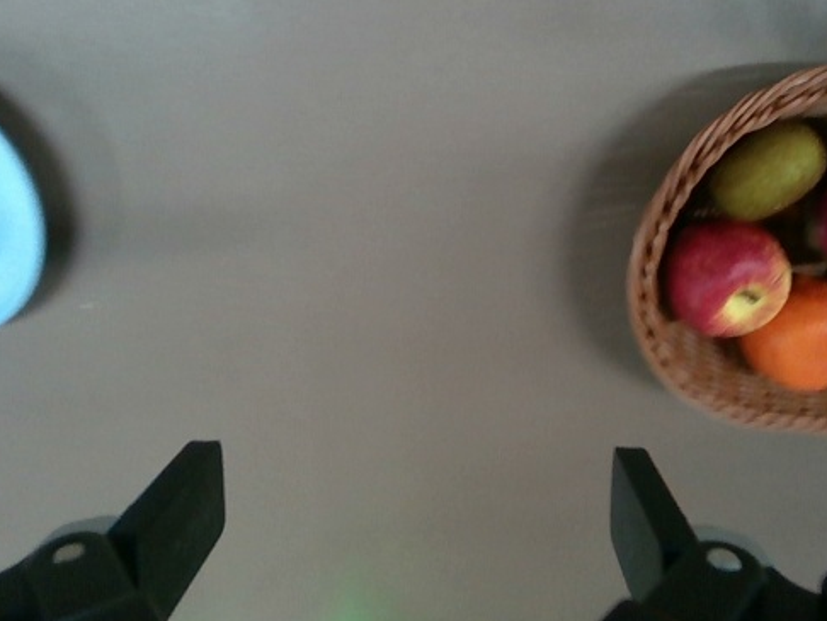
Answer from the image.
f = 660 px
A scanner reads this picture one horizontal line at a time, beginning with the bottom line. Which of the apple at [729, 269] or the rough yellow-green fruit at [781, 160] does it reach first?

The apple

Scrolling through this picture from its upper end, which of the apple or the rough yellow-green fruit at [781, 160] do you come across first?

The rough yellow-green fruit

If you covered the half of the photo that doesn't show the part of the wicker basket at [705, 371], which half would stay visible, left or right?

Right

